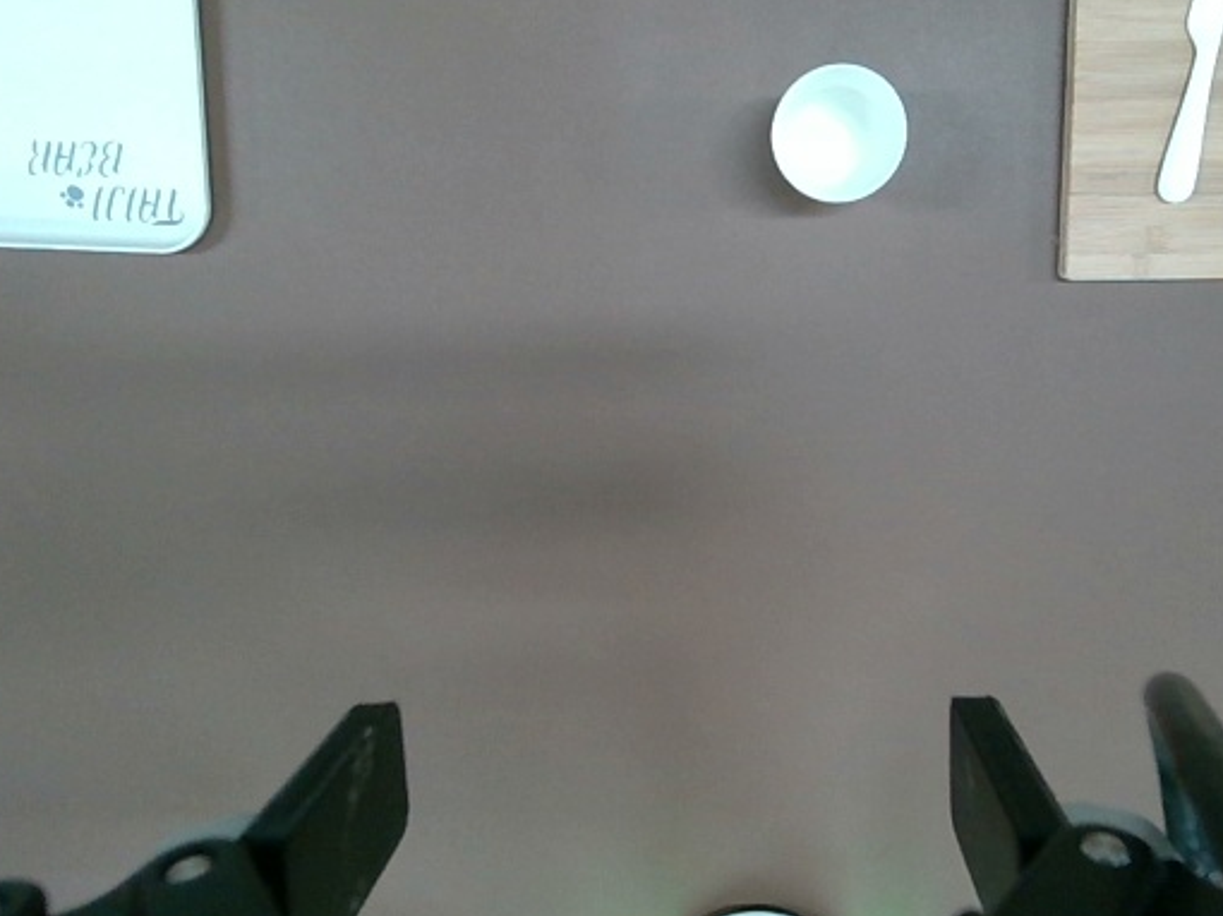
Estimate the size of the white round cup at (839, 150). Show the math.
Physical size ≈ 7.9 cm
Edges: (839, 63), (839, 202)
Size in the image = 202 − 63 = 139 px
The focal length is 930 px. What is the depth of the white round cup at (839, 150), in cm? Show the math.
Distance = focal length × physical size ÷ size in the image = 930 × 7.9 ÷ 139 = 52.9 cm
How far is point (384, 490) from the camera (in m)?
0.648
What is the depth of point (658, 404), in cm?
63.2
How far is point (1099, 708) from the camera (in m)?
0.663
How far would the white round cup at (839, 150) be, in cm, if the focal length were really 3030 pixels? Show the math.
Distance = focal length × physical size ÷ size in the image = 3030 × 7.9 ÷ 139 = 172.2 cm
